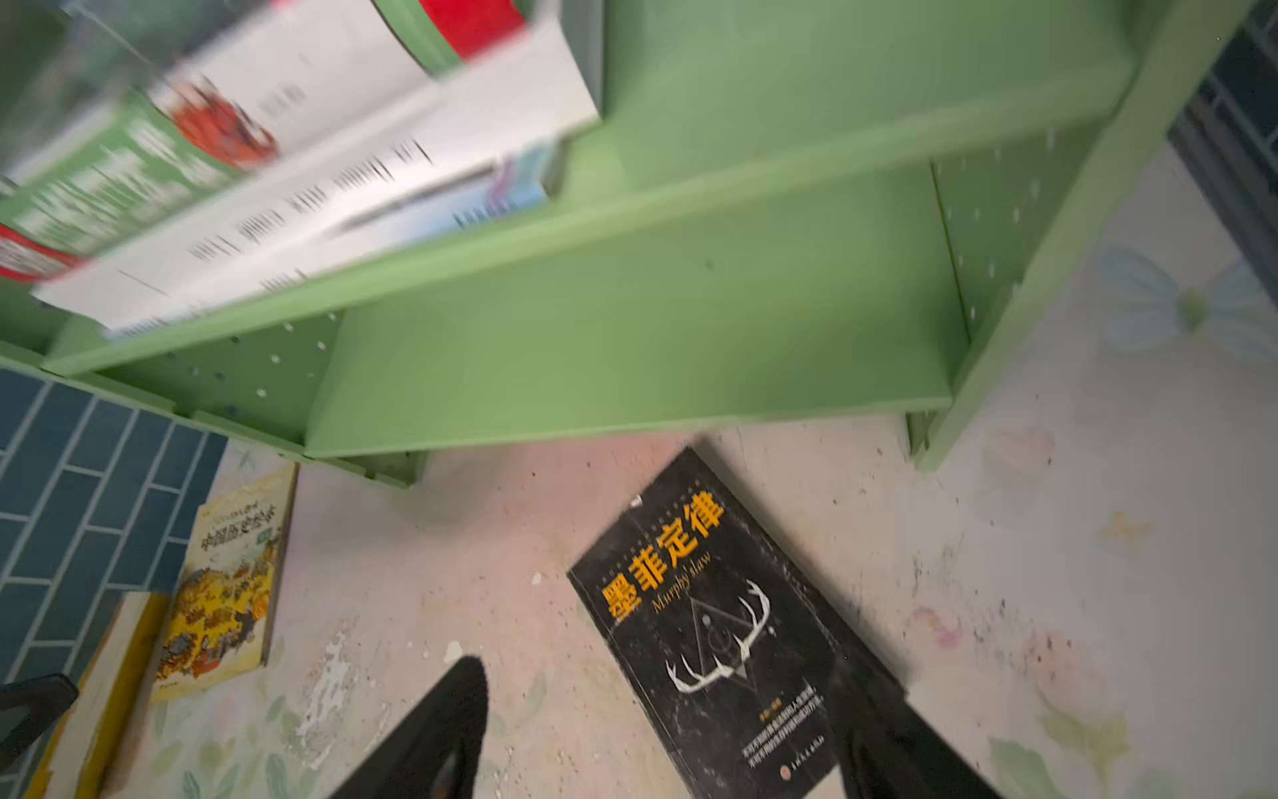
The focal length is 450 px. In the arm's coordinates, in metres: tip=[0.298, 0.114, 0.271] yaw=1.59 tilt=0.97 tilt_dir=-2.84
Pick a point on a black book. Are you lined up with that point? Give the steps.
Black book: at (719, 623)
Going straight down, the gripper lands at: (785, 656)
Error right in the image ≈ -0.045 m
Error up in the image ≈ 0.020 m
Image right, in the arm's axes = (cos(yaw), sin(yaw)) = (cos(1.59), sin(1.59)) = (-0.019, 1.000)
Image up, in the arm's axes = (-sin(yaw), cos(yaw)) = (-1.000, -0.019)
Move = error right * image right + error up * image up = -0.045 * (-0.019, 1.000) + 0.020 * (-1.000, -0.019) = (-0.019, -0.045) m
Goal = tip + move = (0.298, 0.114) + (-0.019, -0.045) = (0.279, 0.069) m
Distance to move = sqrt((-0.019)^2 + (-0.045)^2) = 0.049 m
Lined up (within 0.02 m)? 0.049 >= 0.02, so no
